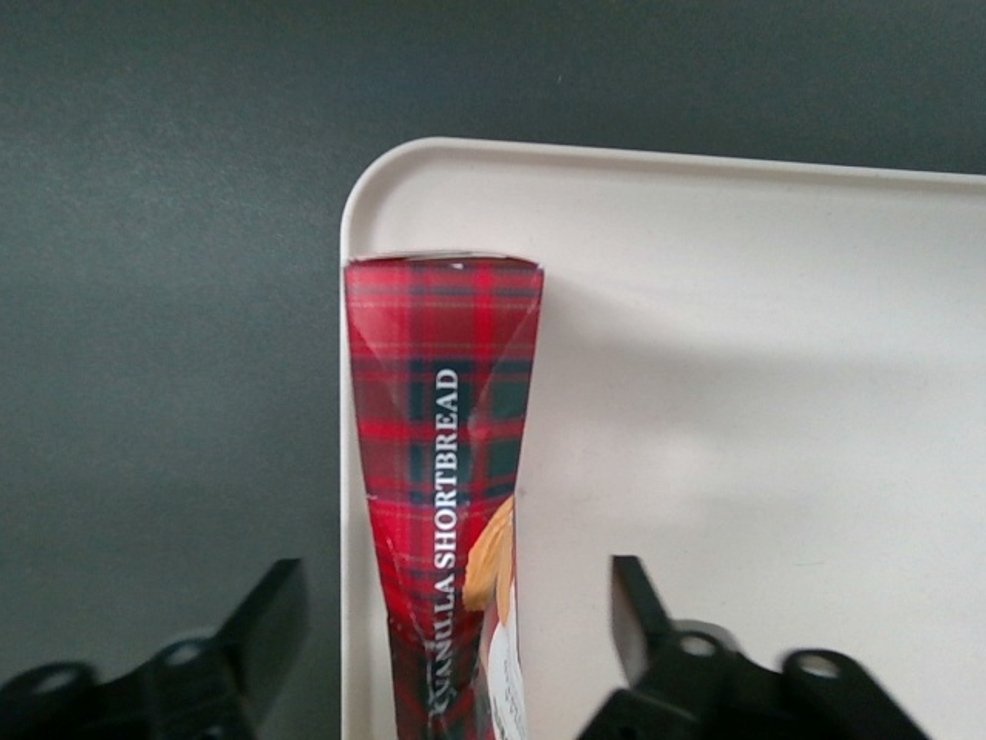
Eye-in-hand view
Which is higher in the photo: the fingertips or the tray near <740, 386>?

the tray near <740, 386>

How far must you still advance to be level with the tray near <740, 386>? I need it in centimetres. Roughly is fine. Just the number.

8

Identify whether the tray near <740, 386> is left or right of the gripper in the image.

right

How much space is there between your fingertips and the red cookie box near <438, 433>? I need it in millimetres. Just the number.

63

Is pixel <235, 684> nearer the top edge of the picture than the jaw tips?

no

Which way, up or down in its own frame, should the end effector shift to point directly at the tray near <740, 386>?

up

